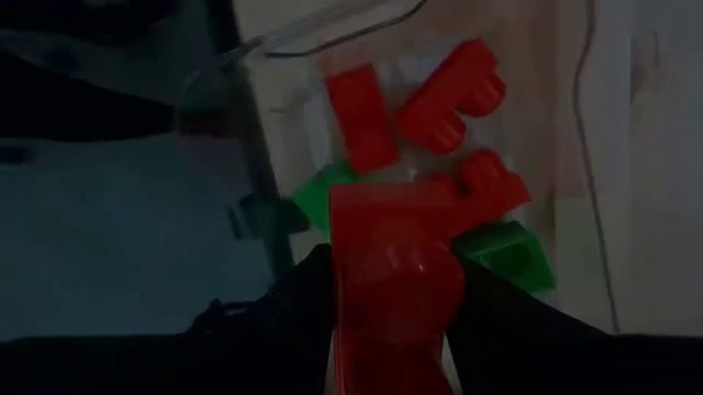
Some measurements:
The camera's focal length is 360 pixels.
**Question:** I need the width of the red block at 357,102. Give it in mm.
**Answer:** Approx. 29 mm

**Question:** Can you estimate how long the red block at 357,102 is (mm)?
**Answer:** Approx. 61 mm

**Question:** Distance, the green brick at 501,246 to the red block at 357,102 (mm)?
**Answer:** Approx. 115 mm

